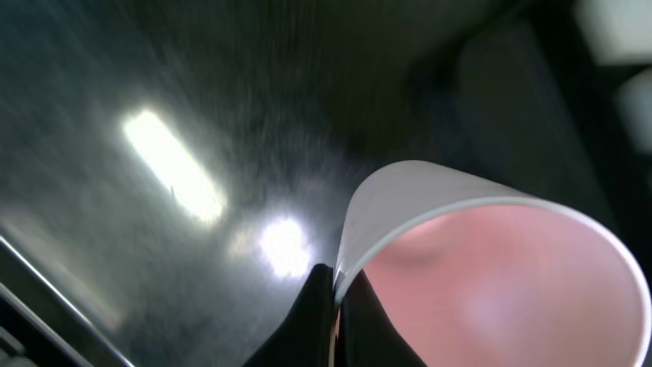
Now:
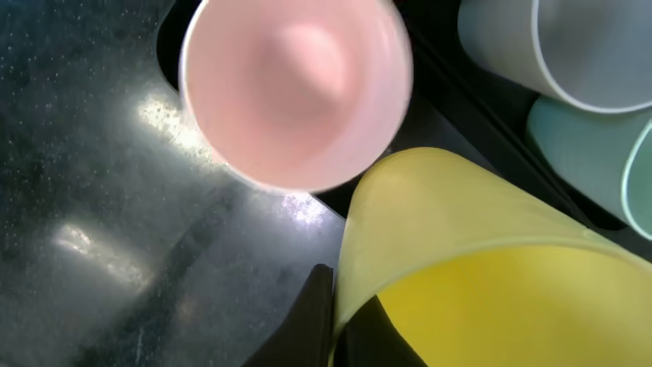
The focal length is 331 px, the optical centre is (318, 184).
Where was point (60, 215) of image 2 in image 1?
[260, 176]
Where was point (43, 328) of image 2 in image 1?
[190, 284]
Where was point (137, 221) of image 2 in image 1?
[321, 198]
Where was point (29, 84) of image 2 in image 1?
[289, 62]
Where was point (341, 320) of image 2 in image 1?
on the gripper
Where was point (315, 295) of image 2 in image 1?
on the gripper
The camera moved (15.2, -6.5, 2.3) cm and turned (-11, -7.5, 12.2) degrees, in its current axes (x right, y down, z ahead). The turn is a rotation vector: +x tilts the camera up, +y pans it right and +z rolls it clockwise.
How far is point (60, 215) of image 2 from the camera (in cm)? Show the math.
Match in image 1: (260, 176)
Lens distortion: small
Corrected for the turn = (260, 176) rotated by (11, 7.5, -12.2) degrees = (296, 120)
Shift in x = 296 - 60 = 236 px
Pixels from centre = 296 - 318 = -22 px
Depth = (focal length * move right - pixels from centre * move ahead) / shift = (331 * 15.2 - (-22) * 2.3) / 236 = (5031.2 - (-50.6)) / 236 = 5081.8 / 236 = 21.5 cm
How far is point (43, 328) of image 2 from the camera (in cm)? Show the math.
Match in image 1: (190, 284)
Lens distortion: small
Corrected for the turn = (190, 284) rotated by (11, 7.5, -12.2) degrees = (257, 234)
Shift in x = 257 - 43 = 214 px
Pixels from centre = 257 - 318 = -61 px
Depth = (focal length * move right - pixels from centre * move ahead) / shift = (331 * 15.2 - (-61) * 2.3) / 214 = (5031.2 - (-140.3)) / 214 = 5171.5 / 214 = 24.2 cm
